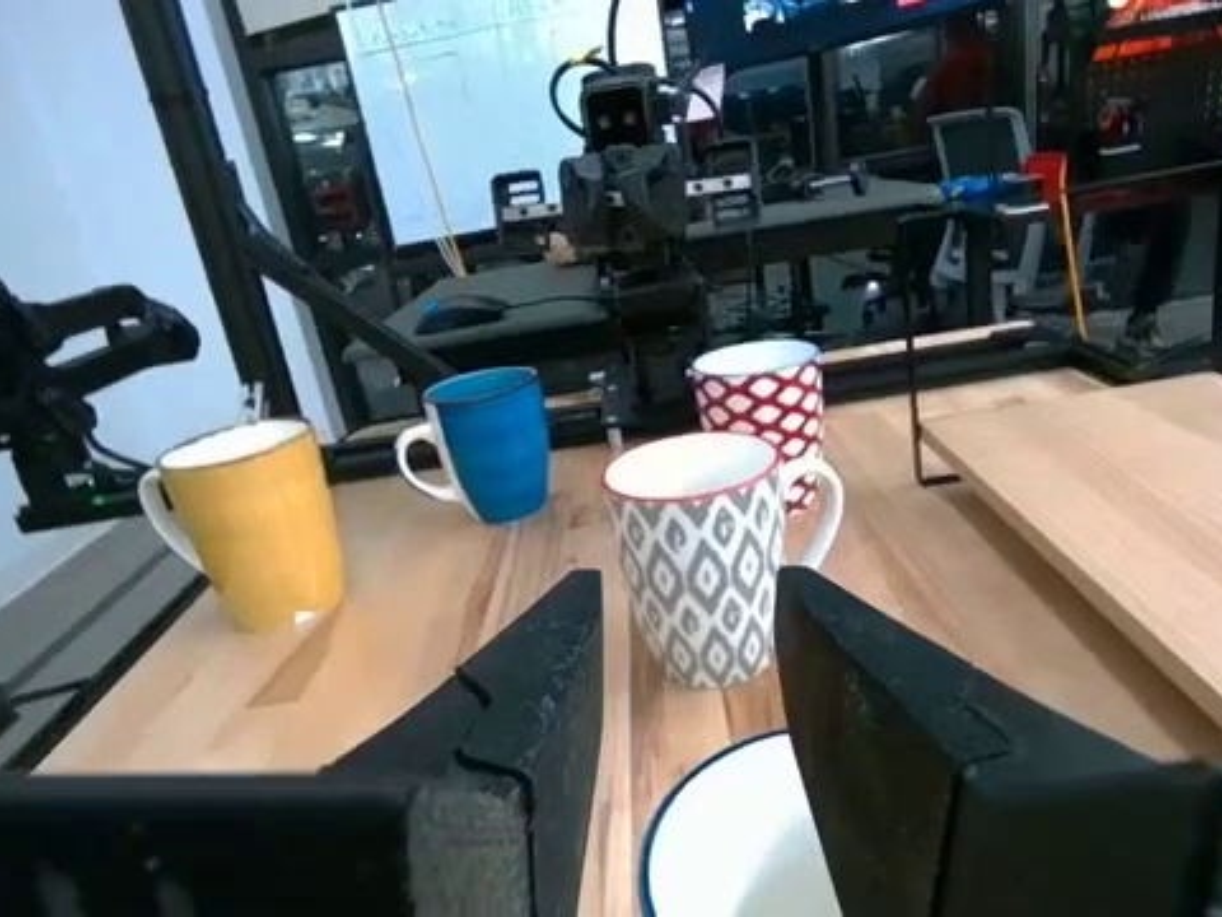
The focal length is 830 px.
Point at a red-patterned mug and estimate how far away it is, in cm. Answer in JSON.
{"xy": [757, 380], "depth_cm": 51.0}
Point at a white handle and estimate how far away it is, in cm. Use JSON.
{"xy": [808, 467], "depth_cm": 38.5}
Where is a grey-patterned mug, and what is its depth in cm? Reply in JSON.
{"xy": [716, 564], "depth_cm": 36.3}
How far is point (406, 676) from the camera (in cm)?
45.3
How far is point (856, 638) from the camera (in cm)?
8.3
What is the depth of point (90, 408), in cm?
80.3
